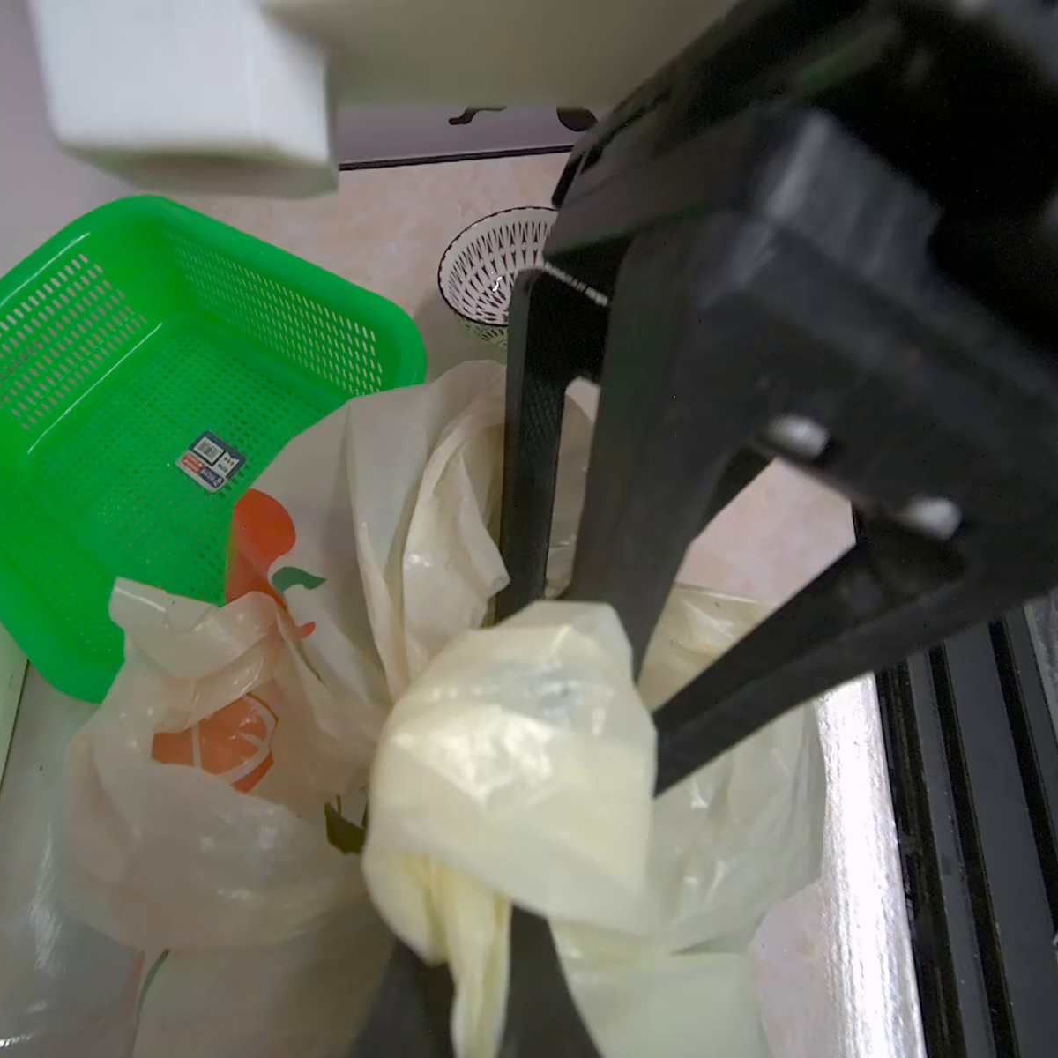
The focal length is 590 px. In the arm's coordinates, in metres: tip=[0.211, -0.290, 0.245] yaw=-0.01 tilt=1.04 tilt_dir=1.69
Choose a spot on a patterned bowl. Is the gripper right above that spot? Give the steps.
Patterned bowl: pixel (495, 248)
Spot straight below the gripper: (464, 841)
Offset right in the picture ≈ -0.016 m, after correcting for the viewing angle (in raw pixels, the point is right of the landing spot)
Offset up in the picture ≈ 0.397 m
Picture right, in the arm's axes = (cos(yaw), sin(yaw)) = (cos(-0.01), sin(-0.01)) = (1.000, -0.010)
Picture up, in the arm's axes = (-sin(yaw), cos(yaw)) = (0.010, 1.000)
Move = offset right × picture right + offset up × picture up = -0.016 × (1.000, -0.010) + 0.397 × (0.010, 1.000) = (-0.012, 0.397) m
New position = tip + move = (0.211, -0.290) + (-0.012, 0.397) = (0.199, 0.107) m
Distance to move = √((-0.012)² + 0.397²) = 0.397 m
Lined up (within 0.02 m)? 0.397 ≥ 0.02, so no
